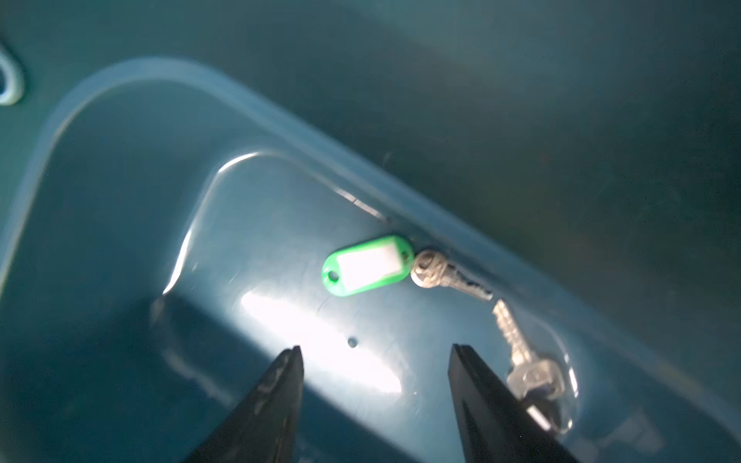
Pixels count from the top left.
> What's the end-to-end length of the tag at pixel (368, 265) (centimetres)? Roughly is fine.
5 centimetres
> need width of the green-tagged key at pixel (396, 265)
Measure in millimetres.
23 millimetres
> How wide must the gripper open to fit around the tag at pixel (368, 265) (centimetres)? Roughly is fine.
2 centimetres
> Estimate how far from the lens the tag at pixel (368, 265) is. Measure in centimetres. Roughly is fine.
13 centimetres
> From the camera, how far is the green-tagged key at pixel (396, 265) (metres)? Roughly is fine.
0.13 metres
